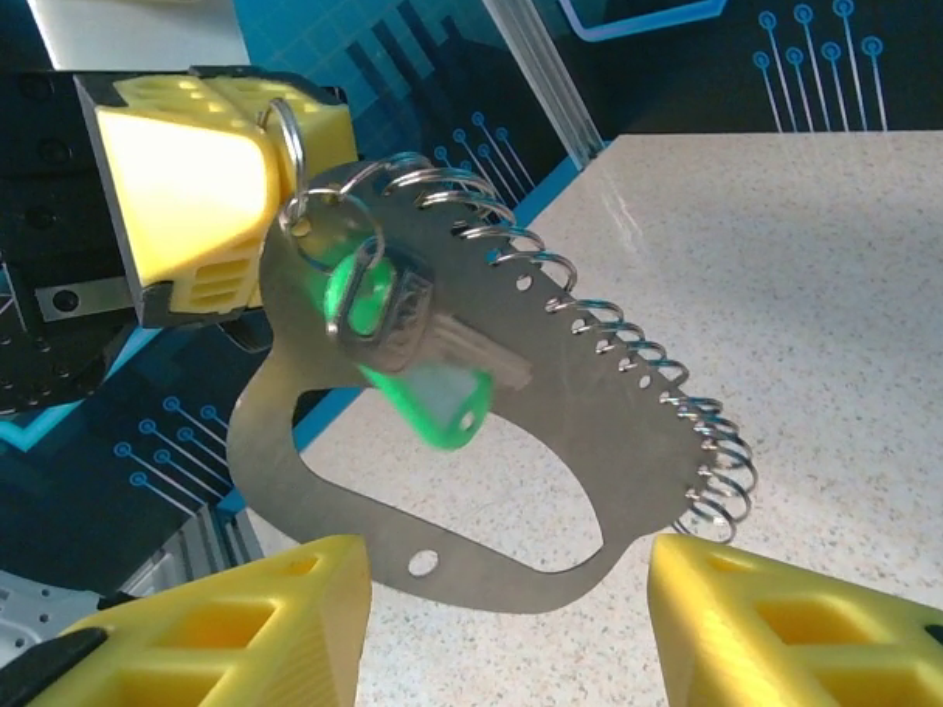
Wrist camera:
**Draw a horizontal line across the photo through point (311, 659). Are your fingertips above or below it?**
above

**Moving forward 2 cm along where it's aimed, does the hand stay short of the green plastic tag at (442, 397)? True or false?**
true

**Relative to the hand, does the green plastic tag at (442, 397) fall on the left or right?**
left

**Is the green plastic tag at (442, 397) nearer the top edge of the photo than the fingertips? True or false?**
true

